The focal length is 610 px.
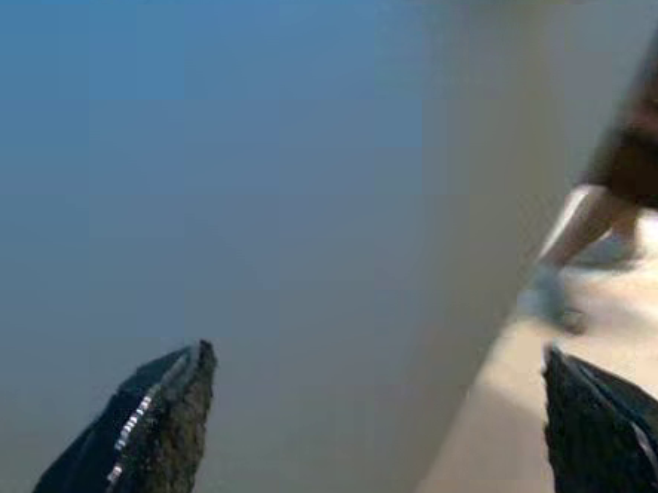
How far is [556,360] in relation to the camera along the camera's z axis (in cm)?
11.0

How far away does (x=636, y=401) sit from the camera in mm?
91

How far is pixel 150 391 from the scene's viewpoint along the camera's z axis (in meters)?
0.09

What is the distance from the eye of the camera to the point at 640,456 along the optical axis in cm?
8.1

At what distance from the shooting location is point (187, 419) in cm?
9.8
